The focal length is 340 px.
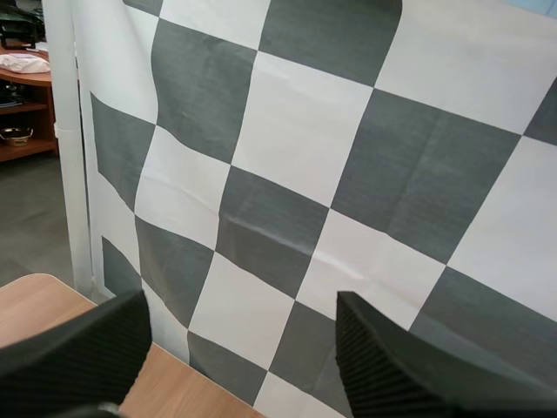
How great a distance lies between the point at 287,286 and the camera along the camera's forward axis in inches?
19.50

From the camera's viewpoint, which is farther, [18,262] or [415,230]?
[18,262]

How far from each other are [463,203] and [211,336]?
0.457 meters

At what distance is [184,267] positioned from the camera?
577mm

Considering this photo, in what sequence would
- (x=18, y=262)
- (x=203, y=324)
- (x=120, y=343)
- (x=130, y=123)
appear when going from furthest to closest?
(x=18, y=262)
(x=203, y=324)
(x=130, y=123)
(x=120, y=343)

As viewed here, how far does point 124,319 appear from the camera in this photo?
9.9cm

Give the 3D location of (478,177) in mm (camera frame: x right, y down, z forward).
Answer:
(205, -37, 347)

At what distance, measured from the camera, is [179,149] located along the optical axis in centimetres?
50.7

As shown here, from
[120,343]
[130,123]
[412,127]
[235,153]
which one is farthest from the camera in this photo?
[130,123]

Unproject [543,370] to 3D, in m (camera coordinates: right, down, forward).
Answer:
(0.282, 0.169, 0.359)

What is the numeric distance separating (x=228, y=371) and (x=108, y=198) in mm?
391

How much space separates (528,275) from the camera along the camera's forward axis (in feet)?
1.126

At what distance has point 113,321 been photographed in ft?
0.306

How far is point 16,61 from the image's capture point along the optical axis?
159.1cm

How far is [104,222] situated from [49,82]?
136.5 cm

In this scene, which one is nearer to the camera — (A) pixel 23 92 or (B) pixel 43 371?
(B) pixel 43 371

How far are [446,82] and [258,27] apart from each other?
8.80 inches

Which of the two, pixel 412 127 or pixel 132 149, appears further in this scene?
pixel 132 149

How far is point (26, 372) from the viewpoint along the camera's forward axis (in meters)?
0.065

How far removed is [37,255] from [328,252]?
1633 mm

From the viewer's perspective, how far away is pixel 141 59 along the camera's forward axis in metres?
0.487

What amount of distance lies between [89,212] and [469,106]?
0.723 metres

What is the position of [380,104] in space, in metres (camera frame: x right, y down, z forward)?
(0.111, -0.119, 0.371)
